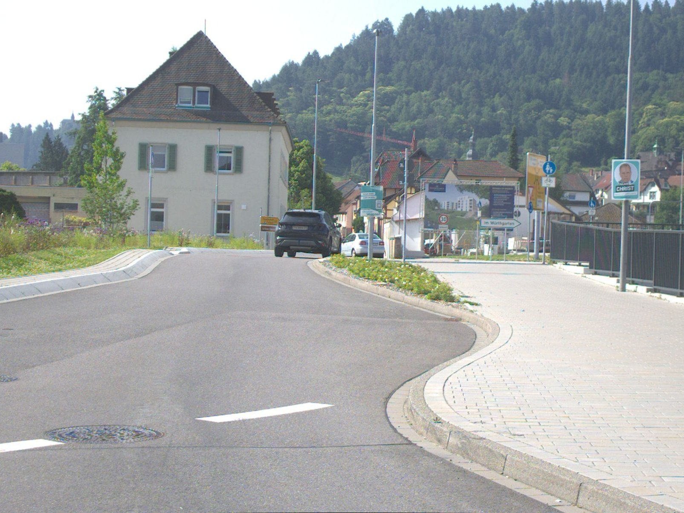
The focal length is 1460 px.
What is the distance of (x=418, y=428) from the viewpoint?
10.7 meters

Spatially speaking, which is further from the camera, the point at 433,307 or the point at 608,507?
the point at 433,307

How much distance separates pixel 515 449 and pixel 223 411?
3.16 meters

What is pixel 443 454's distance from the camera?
376 inches

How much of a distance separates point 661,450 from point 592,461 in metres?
0.72

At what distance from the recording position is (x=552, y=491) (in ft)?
27.0

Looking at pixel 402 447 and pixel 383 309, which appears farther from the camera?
pixel 383 309

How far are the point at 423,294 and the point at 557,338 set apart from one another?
27.5ft

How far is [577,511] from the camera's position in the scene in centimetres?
766

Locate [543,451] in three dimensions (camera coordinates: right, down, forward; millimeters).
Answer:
(1237, 1188, 8992)

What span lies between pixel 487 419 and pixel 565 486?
2.30 metres

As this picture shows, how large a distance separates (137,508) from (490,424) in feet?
11.1

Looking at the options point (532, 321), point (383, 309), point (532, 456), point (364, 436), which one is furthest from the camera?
point (383, 309)

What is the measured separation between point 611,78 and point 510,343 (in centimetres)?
933

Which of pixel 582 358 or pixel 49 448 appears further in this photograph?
pixel 582 358

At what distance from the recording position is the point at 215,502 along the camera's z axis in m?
7.67

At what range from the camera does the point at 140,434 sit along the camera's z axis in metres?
10.2

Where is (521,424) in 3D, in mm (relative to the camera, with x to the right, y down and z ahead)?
(1240, 1155, 10142)

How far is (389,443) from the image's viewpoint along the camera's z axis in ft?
32.4

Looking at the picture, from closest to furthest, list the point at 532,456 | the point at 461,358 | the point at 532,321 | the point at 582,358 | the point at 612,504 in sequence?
the point at 612,504, the point at 532,456, the point at 582,358, the point at 461,358, the point at 532,321

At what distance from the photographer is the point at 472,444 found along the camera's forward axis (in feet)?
31.1

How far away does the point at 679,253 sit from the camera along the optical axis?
28461 millimetres

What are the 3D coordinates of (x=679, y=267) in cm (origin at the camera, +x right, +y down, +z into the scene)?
(654, 22, 2845)
